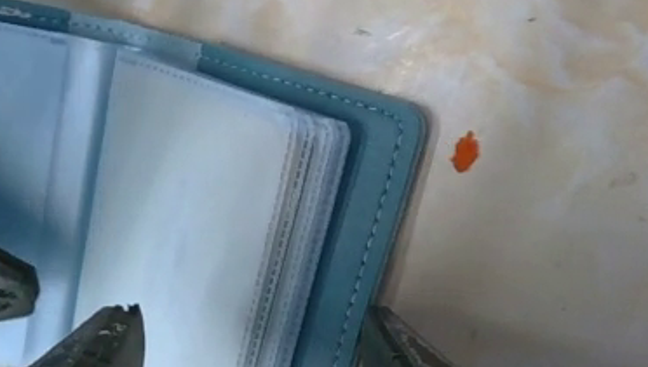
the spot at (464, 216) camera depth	142 millimetres.
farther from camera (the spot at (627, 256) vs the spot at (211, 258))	The spot at (211, 258).
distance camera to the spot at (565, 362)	132 millimetres.
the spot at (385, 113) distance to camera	148 millimetres.
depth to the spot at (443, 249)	144 millimetres.
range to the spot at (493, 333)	139 millimetres.
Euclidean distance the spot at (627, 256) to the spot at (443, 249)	33 millimetres.
